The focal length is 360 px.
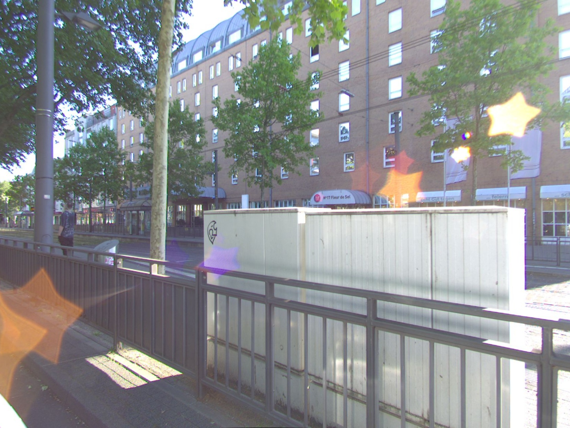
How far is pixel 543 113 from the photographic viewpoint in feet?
39.8

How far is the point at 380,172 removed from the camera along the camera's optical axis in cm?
3065

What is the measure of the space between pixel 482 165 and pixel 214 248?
19.4 m

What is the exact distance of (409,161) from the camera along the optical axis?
2900 centimetres

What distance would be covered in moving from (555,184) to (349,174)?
14588 mm

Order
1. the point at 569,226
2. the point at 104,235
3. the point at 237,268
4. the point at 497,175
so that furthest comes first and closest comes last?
the point at 104,235, the point at 569,226, the point at 497,175, the point at 237,268

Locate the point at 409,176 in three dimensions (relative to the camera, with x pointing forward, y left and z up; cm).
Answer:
(2891, -989, 295)

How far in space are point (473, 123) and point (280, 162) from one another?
476 inches

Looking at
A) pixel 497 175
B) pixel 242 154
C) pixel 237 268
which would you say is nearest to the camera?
pixel 237 268

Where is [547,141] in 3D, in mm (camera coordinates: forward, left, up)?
(23525, -16633, 4512)

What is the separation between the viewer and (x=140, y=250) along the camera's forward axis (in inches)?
792

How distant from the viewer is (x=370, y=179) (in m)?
31.2

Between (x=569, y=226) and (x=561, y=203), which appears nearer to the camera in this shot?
(x=561, y=203)

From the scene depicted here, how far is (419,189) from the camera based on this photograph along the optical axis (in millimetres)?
28488

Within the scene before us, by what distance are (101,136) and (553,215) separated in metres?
42.9

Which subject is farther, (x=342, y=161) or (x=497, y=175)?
(x=342, y=161)

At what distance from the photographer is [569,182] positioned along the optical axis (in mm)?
22762

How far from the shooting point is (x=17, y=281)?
614 centimetres

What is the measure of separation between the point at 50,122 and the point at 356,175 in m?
28.2

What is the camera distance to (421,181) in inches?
1119

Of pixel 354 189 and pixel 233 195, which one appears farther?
pixel 233 195

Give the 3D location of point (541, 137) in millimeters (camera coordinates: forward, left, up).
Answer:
(19781, -13687, 3963)

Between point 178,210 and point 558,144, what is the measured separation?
43082mm
